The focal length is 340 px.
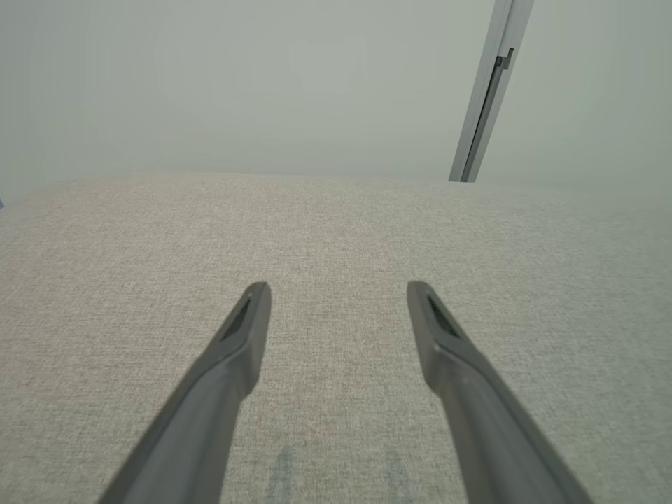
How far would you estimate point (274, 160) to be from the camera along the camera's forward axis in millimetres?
618

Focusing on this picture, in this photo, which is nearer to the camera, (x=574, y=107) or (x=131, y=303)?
(x=131, y=303)

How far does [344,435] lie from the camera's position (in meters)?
0.165

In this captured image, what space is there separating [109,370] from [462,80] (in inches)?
23.15

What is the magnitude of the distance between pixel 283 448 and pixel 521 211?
0.319 metres

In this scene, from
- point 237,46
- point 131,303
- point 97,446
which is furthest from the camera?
point 237,46

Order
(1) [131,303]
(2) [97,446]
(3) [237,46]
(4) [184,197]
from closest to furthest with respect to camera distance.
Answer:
1. (2) [97,446]
2. (1) [131,303]
3. (4) [184,197]
4. (3) [237,46]

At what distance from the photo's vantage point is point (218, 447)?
69 millimetres

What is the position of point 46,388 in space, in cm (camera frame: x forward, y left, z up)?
(17.8, 14.9, -7.1)

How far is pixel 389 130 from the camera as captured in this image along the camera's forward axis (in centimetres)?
59.3

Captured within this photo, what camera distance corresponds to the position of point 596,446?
162 mm

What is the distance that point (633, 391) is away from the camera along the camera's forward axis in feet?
0.605

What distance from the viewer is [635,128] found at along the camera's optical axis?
0.606m

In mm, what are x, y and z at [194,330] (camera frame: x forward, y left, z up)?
(210, 85, -47)

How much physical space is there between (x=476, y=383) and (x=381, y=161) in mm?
598

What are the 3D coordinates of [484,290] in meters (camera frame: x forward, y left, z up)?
(0.244, -0.106, -0.028)

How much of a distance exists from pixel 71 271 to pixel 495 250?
12.93 inches

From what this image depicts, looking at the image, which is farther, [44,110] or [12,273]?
[44,110]

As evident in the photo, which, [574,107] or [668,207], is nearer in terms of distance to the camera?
[668,207]

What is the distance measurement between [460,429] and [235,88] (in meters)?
0.576

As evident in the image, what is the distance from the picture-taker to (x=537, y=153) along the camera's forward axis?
637 mm

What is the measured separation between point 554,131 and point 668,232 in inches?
13.53

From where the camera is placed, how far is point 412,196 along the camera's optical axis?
37.3cm
